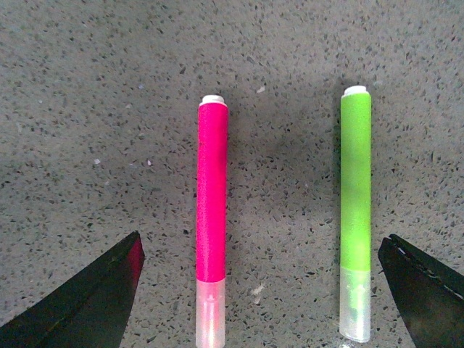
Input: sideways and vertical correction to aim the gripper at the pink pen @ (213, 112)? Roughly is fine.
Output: 18 mm to the left / 23 mm up
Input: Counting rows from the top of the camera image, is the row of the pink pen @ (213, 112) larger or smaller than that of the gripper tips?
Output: Smaller
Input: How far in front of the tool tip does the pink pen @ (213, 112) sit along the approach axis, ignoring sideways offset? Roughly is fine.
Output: ~73 mm
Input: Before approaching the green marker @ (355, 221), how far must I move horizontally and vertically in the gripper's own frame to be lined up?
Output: 56 mm to the right / 24 mm down
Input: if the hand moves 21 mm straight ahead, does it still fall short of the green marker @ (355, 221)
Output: Yes
